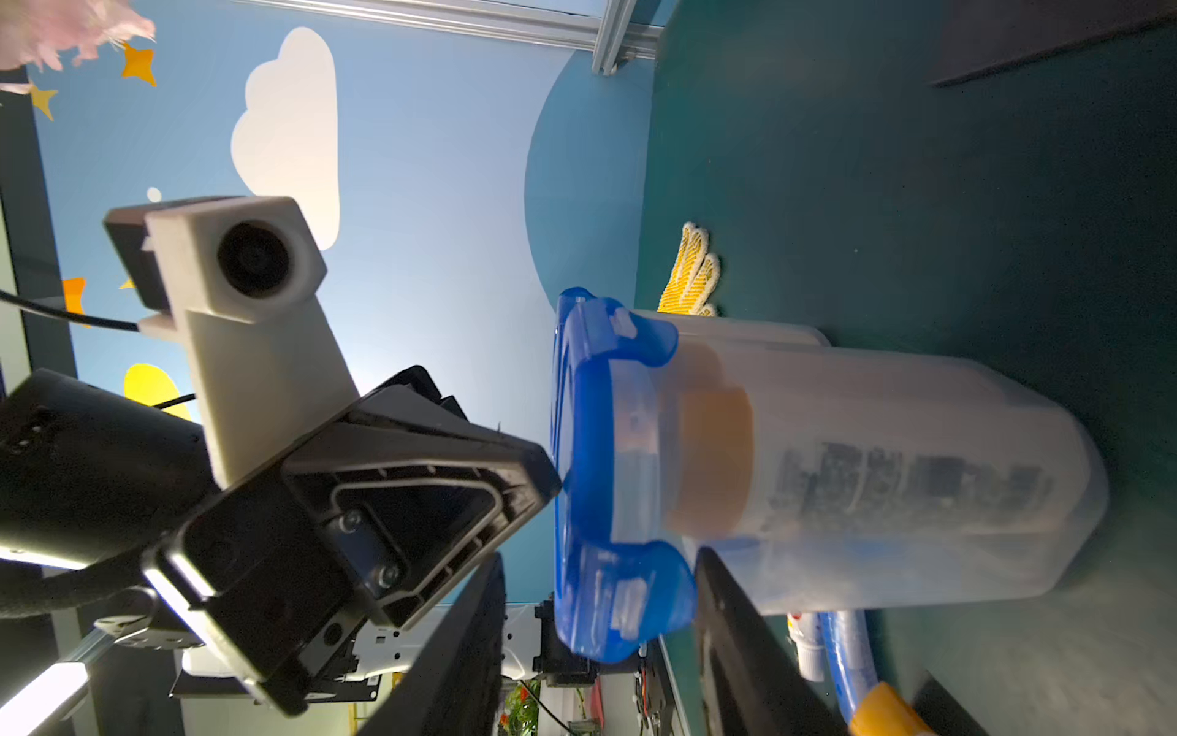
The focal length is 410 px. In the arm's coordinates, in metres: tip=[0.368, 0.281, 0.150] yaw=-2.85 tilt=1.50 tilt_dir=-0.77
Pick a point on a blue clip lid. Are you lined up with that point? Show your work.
Blue clip lid: at (623, 584)
Going straight down, the gripper lands at: (660, 582)
Gap right in the image ≈ 0.005 m, after correcting for the viewing angle (in raw pixels, the point is left of the landing spot)
Gap up in the image ≈ -0.001 m
Image right, in the arm's axes = (cos(yaw), sin(yaw)) = (cos(-2.85), sin(-2.85)) = (-0.958, -0.287)
Image up, in the arm's axes = (-sin(yaw), cos(yaw)) = (0.287, -0.958)
Move = gap right × image right + gap up × image up = 0.005 × (-0.958, -0.287) + (-0.001) × (0.287, -0.958) = (-0.005, 0.000) m
New position = tip + move = (0.368, 0.281) + (-0.005, 0.000) = (0.363, 0.281) m
Distance to move = √((-0.005)² + 0.000²) = 0.005 m
Lined up (within 0.02 m)? 0.005 < 0.02, so yes
